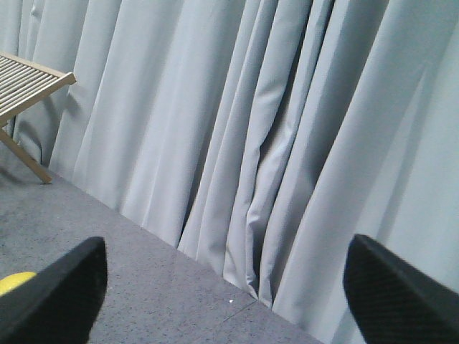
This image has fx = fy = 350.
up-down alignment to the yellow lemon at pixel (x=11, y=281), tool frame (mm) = 169 down
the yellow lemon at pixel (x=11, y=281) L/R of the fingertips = left
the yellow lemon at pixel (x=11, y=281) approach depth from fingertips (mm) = 202
